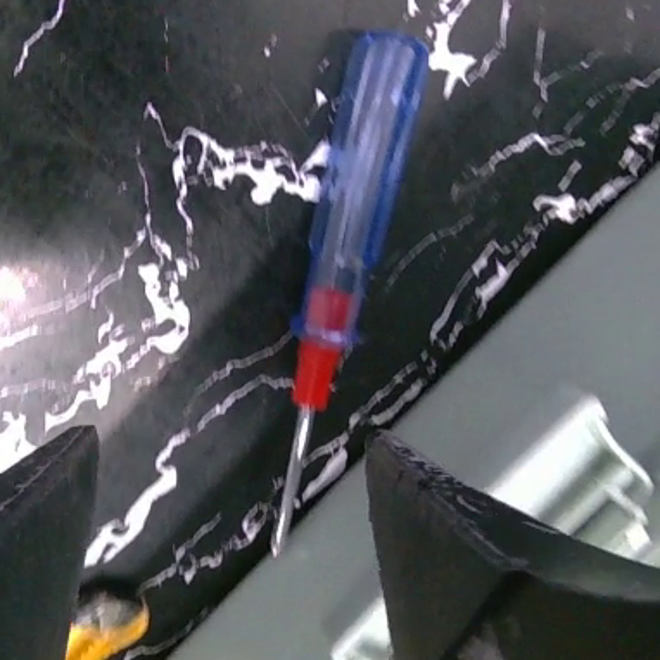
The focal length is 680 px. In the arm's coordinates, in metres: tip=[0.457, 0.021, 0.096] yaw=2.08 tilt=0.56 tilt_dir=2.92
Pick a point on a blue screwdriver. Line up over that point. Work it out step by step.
Blue screwdriver: pixel (386, 68)
Where the gripper would land: (136, 311)
Offset right in the image ≈ 0.070 m
Offset up in the image ≈ 0.073 m
Image right, in the arm's axes = (cos(yaw), sin(yaw)) = (cos(2.08), sin(2.08)) = (-0.487, 0.873)
Image up, in the arm's axes = (-sin(yaw), cos(yaw)) = (-0.873, -0.487)
Move = offset right * image right + offset up * image up = 0.070 * (-0.487, 0.873) + 0.073 * (-0.873, -0.487) = (-0.098, 0.026) m
New position = tip + move = (0.457, 0.021) + (-0.098, 0.026) = (0.359, 0.047) m
Length of the move = sqrt((-0.098)^2 + 0.026^2) = 0.101 m
Lined up before moving (within 0.02 m)? 0.101 >= 0.02, so no
